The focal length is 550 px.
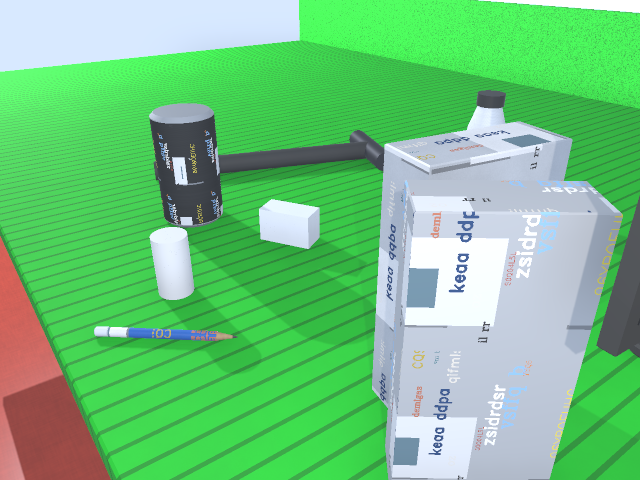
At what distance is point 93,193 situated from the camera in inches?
27.09

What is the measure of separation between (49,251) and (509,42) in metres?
1.076

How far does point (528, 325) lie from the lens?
246mm

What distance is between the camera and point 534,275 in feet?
0.768

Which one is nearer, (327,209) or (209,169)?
(209,169)

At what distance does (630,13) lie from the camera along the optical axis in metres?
1.015

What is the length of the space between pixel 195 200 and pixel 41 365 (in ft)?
3.522

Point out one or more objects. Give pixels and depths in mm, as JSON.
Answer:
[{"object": "box", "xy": [492, 323], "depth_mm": 246}, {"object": "can", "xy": [187, 163], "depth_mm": 564}]

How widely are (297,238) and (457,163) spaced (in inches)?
11.87

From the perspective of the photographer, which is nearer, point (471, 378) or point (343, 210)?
point (471, 378)

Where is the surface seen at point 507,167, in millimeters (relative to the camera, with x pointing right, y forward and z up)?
(99, 290, 38)

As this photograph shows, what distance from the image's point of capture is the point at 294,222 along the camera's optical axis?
1.806ft

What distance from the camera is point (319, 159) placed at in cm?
76.7

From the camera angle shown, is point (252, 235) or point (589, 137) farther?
point (589, 137)

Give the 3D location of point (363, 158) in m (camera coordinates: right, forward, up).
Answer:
(0.063, 0.791, 0.117)

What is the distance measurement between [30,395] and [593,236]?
1405 mm

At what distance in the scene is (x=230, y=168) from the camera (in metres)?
0.736

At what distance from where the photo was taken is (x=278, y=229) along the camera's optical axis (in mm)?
562
